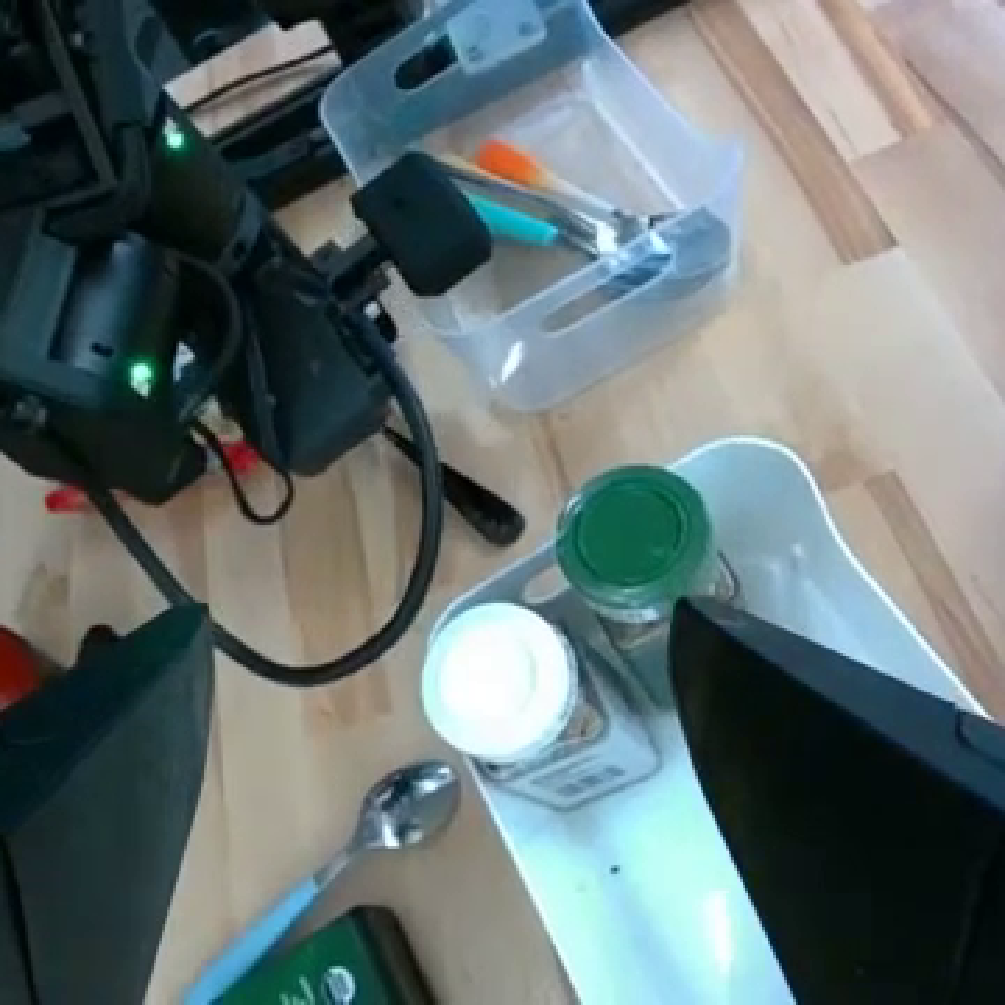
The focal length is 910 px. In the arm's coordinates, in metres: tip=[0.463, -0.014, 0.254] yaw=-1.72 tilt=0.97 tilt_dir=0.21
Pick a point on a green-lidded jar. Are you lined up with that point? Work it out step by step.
Green-lidded jar: at (632, 531)
Spot straight below the gripper: (760, 885)
Error right in the image ≈ -0.003 m
Error up in the image ≈ 0.082 m
Image right, in the arm's axes = (cos(yaw), sin(yaw)) = (cos(-1.72), sin(-1.72)) = (-0.149, -0.989)
Image up, in the arm's axes = (-sin(yaw), cos(yaw)) = (0.989, -0.149)
Move = error right × image right + error up × image up = -0.003 × (-0.149, -0.989) + 0.082 × (0.989, -0.149) = (0.082, -0.009) m
Target = tip + move = (0.463, -0.014) + (0.082, -0.009) = (0.545, -0.023) m
Length of the move = √(0.082² + (-0.009)²) = 0.082 m
Lined up (within 0.02 m)? 0.082 ≥ 0.02, so no
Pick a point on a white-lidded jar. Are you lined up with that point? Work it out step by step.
White-lidded jar: at (495, 671)
Spot straight below the gripper: (760, 885)
Error right in the image ≈ -0.047 m
Error up in the image ≈ 0.049 m
Image right, in the arm's axes = (cos(yaw), sin(yaw)) = (cos(-1.72), sin(-1.72)) = (-0.149, -0.989)
Image up, in the arm's axes = (-sin(yaw), cos(yaw)) = (0.989, -0.149)
Move = error right × image right + error up × image up = -0.047 × (-0.149, -0.989) + 0.049 × (0.989, -0.149) = (0.055, 0.039) m
Target = tip + move = (0.463, -0.014) + (0.055, 0.039) = (0.518, 0.025) m
Length of the move = √(0.055² + 0.039²) = 0.067 m
Lined up (within 0.02 m)? 0.067 ≥ 0.02, so no
